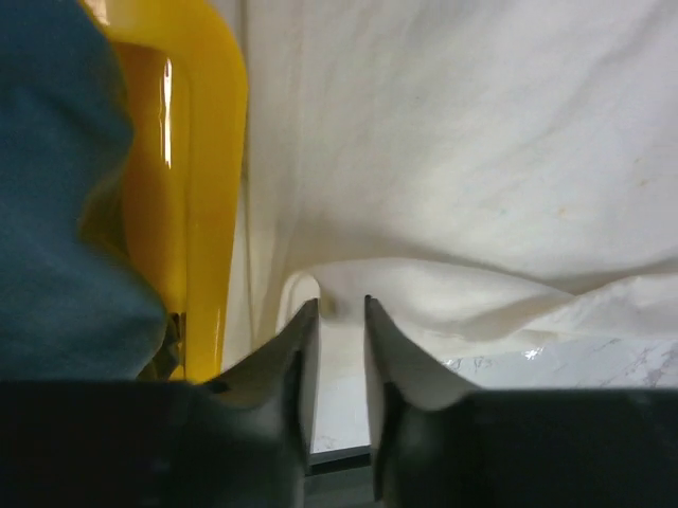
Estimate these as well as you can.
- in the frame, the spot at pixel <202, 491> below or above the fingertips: Below.
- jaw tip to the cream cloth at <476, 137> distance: 10 centimeters.
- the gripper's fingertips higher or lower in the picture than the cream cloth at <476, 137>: Lower.
